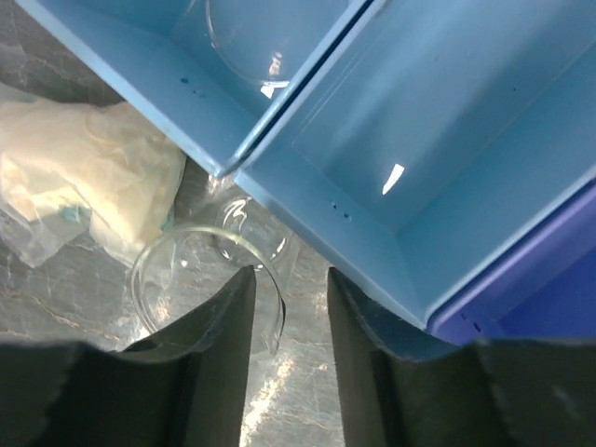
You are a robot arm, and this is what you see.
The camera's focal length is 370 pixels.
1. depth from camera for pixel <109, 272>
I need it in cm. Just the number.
21.5
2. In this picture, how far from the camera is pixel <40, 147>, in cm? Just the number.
14.6
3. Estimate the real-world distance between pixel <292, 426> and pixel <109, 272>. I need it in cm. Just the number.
15.1
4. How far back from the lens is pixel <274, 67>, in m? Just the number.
0.166
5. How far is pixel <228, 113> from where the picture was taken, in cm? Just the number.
14.7
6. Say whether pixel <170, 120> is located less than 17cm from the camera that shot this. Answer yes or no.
yes
